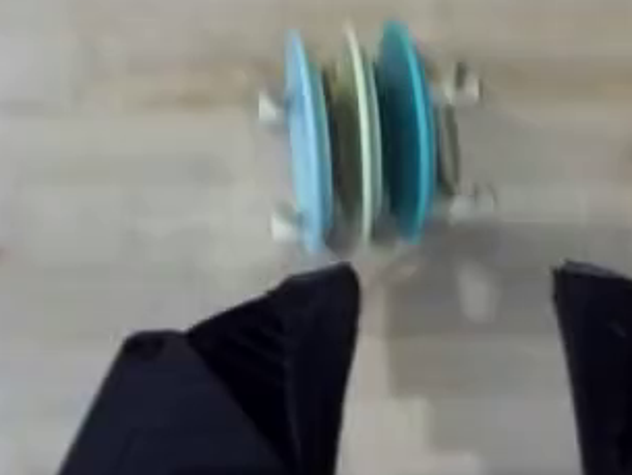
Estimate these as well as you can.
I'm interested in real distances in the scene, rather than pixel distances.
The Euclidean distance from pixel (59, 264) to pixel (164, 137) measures 3.6 inches.
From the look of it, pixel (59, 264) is 18.1 inches from the camera.
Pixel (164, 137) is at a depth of 18.2 inches.
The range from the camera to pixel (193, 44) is 18.3 inches.
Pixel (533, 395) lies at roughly 16.8 inches from the camera.
